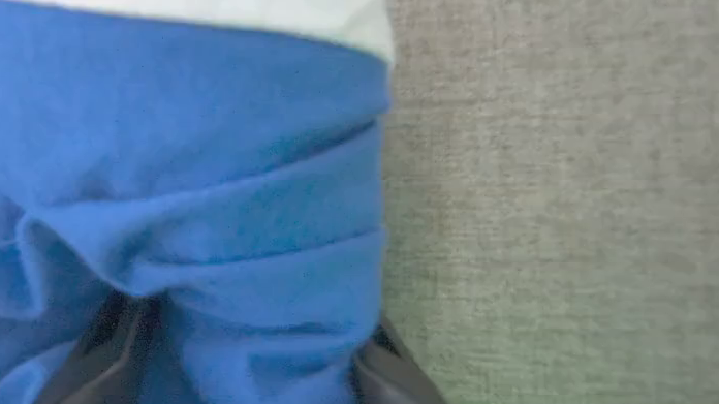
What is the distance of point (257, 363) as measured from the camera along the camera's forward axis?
7.8 centimetres

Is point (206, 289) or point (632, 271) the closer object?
point (206, 289)

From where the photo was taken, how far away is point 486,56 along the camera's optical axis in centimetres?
11.1

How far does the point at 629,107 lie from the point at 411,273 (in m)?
0.05

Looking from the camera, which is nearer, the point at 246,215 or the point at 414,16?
the point at 246,215

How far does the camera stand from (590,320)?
0.10 meters

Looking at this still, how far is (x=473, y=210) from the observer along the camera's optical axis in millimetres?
103

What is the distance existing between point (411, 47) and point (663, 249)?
0.194 feet

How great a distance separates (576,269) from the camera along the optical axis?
101mm

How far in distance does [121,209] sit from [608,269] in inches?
3.31

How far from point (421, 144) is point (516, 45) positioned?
2.7 centimetres

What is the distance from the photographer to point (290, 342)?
0.08 metres

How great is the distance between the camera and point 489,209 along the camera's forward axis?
0.10m

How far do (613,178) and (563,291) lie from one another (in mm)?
23

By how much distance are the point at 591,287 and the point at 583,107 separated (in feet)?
0.11

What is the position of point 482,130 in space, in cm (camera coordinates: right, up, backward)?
(2.3, 1.4, -10.7)

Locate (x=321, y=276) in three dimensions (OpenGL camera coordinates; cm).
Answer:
(-0.6, -1.1, -7.8)

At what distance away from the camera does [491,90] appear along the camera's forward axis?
0.358 ft

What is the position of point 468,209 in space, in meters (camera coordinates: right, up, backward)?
(0.020, -0.002, -0.103)

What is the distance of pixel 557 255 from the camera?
102 millimetres

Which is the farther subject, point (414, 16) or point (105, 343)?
point (414, 16)
